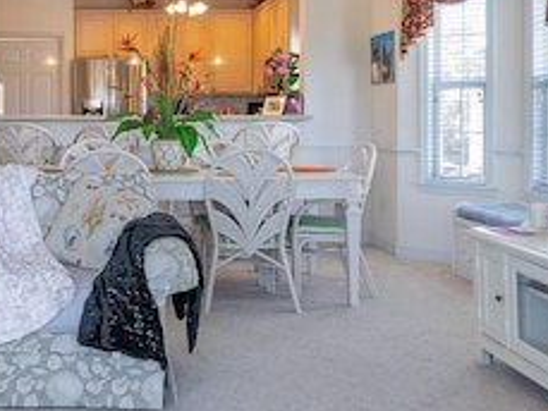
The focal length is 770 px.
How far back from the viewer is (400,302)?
4.99 m

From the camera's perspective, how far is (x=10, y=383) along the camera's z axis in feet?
9.70

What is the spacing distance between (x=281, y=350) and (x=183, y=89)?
160 centimetres

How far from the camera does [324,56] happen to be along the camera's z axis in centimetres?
673

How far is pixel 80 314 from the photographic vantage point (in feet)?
9.87

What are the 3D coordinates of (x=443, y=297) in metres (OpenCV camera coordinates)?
(0.97, 0.53, 5.17)

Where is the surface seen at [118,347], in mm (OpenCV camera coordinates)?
(-592, 537, 2956)

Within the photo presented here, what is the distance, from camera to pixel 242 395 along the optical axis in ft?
10.8

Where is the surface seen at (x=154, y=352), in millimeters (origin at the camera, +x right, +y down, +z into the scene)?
(-463, 555, 3005)

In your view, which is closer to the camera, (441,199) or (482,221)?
(482,221)

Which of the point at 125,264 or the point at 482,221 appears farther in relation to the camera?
the point at 482,221

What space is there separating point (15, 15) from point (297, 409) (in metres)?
7.16

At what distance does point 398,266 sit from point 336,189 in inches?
61.2

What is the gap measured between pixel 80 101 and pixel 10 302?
6.59 meters

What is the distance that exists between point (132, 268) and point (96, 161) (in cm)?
158

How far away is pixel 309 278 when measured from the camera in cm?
554

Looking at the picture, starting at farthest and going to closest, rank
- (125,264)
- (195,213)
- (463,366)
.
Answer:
(195,213) → (463,366) → (125,264)

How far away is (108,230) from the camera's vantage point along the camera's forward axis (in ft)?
10.7

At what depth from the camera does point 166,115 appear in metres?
4.28

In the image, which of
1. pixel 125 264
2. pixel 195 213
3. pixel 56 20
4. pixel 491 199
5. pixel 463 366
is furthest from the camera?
pixel 56 20

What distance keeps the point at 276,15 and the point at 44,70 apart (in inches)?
112

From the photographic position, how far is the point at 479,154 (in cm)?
613

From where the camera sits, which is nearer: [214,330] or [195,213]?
[214,330]
